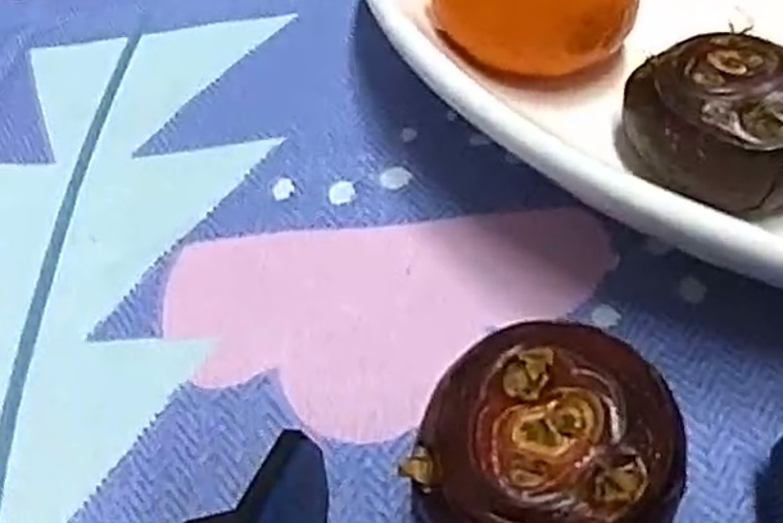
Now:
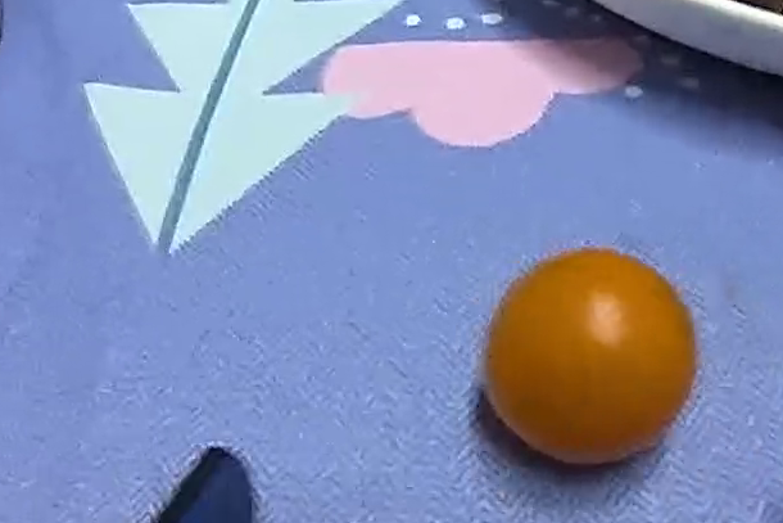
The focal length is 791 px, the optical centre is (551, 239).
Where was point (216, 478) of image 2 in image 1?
on the gripper
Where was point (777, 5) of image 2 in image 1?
out of view
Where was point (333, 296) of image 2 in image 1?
out of view
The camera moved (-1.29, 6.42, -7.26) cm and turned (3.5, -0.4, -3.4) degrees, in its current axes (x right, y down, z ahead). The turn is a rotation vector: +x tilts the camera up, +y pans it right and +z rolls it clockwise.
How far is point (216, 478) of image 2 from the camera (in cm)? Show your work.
Same point in image 1: it moves with the camera, so can't triangulate
Estimated depth ≈ 9.8 cm
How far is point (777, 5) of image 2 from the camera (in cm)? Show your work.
Same point in image 1: out of view, so can't triangulate
Estimated depth ≈ 21.3 cm
